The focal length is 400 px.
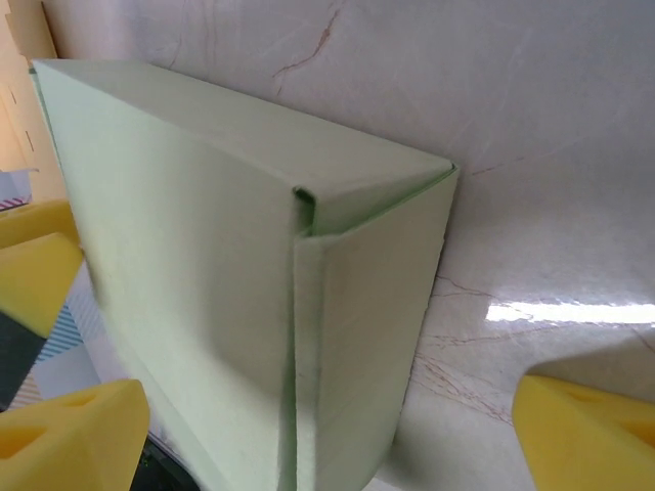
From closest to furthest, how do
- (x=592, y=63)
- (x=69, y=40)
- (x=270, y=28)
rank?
(x=592, y=63)
(x=270, y=28)
(x=69, y=40)

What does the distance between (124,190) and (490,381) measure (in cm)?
10.7

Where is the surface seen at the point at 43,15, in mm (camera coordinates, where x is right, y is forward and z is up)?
(-160, 228, 132)

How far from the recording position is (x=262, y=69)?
0.11 m

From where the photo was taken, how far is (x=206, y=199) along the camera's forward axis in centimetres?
7.7

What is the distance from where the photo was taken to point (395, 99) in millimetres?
85

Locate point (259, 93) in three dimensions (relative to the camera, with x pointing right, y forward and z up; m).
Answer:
(-0.018, 0.117, 0.045)

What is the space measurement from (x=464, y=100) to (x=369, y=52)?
0.02 meters

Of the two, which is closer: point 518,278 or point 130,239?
point 518,278

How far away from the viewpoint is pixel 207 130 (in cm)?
7.7

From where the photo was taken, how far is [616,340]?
2.77 inches

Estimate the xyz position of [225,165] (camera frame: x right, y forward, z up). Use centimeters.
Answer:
(-1.7, 6.9, 1.4)

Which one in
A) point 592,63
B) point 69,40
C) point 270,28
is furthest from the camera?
point 69,40

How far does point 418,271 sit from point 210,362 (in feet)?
0.19

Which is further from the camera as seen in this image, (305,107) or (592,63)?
(305,107)

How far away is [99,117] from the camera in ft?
0.35

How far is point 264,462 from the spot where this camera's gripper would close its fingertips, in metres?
0.03

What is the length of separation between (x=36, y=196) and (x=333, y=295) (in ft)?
1.70

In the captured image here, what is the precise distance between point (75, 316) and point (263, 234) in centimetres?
65.1

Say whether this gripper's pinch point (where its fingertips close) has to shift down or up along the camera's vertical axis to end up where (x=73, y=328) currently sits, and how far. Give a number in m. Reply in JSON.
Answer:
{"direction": "down", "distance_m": 0.104}

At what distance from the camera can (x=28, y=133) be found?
36.4cm

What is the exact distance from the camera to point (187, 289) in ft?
0.33

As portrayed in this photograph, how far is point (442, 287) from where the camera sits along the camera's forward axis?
0.307ft

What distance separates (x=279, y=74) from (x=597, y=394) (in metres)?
0.10

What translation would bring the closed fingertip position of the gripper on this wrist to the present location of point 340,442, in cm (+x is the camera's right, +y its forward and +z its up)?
(0.3, 0.0, -1.0)

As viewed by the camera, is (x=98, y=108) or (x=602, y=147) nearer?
(x=602, y=147)

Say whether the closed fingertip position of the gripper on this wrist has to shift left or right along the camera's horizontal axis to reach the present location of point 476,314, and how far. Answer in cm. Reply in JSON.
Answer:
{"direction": "right", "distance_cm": 3.3}
